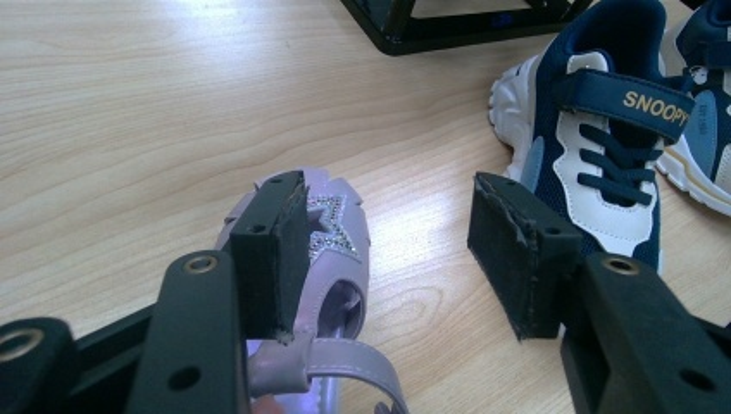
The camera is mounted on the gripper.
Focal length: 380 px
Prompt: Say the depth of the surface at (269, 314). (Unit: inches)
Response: I'd estimate 3.2 in.

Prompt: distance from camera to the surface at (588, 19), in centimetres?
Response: The surface at (588, 19) sits about 22.5 cm away.

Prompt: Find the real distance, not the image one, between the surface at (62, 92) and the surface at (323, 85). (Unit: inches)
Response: Approximately 6.1 in.

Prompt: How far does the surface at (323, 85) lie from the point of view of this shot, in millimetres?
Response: Looks like 266 mm.

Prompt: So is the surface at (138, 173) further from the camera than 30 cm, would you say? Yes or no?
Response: no

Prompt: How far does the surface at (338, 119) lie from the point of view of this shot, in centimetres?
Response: Roughly 25.2 cm.

